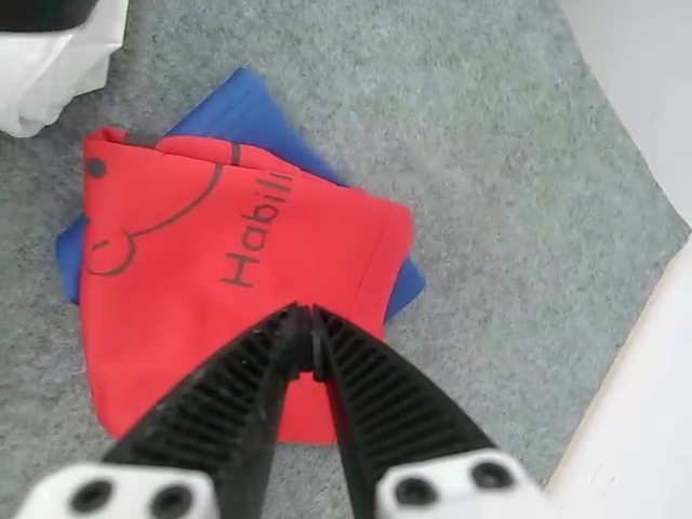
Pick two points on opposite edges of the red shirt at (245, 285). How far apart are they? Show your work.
Actual span: about 16.1 cm
Endpoints: (83, 281), (391, 290)
Apparent span = sqrt((391 - 83)^2 + (290 - 281)^2) = 308 px
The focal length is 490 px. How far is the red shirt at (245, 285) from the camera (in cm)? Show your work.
Distance from the camera = focal length * actual span / apparent span = 490 * 16.1 / 308 = 25.6 cm
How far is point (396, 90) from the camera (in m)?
0.320
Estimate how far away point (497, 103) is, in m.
0.358
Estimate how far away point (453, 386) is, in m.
0.372
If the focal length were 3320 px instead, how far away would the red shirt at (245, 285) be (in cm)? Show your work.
Distance from the camera = focal length * actual span / apparent span = 3320 * 16.1 / 308 = 173.5 cm
